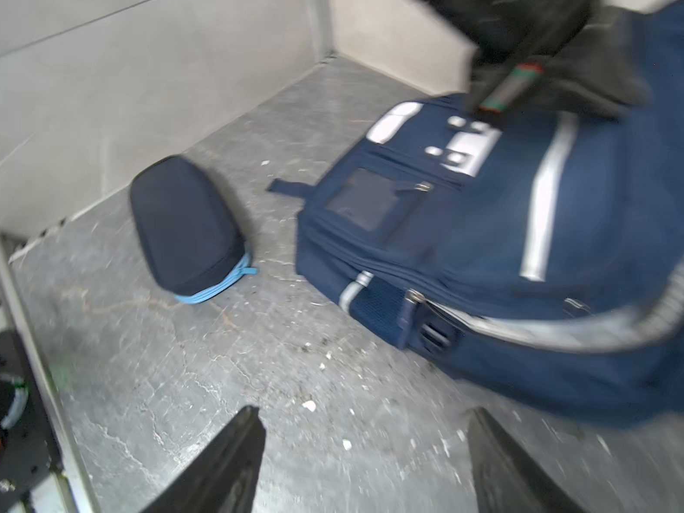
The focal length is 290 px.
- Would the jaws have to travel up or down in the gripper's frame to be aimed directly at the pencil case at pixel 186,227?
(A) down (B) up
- (A)
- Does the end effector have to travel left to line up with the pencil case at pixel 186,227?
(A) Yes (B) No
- (A)
